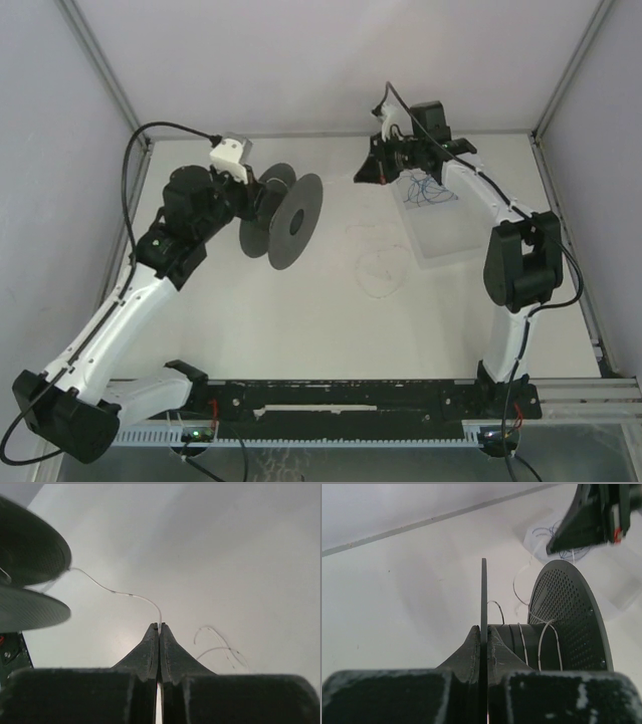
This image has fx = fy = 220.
Out of pixel (x=472, y=567) and the black spool located at (x=570, y=615), which is closer in?
[A] pixel (x=472, y=567) [B] the black spool located at (x=570, y=615)

B

Say the depth of pixel (x=583, y=635).
[A] 16.5 in [B] 3.0 in [C] 5.3 in [D] 9.4 in

C

What's the camera depth reading for pixel (x=551, y=631)?
[A] 3.3 in [B] 6.9 in

B

Between pixel (x=415, y=637) and pixel (x=408, y=681), what's closest to the camera?
[A] pixel (x=415, y=637) [B] pixel (x=408, y=681)

B

Where along the depth axis is pixel (x=350, y=512), counting from the camera?
[A] 19.4 in [B] 80.7 in [C] 164.4 in [D] 39.6 in

A

what depth is pixel (x=425, y=587) at
[A] 13.4 in [B] 19.7 in

B

How far is the black spool located at (x=570, y=615) from pixel (x=415, y=637)?
[A] 22.8 in [B] 58.5 in [C] 14.2 in [D] 36.5 in

C

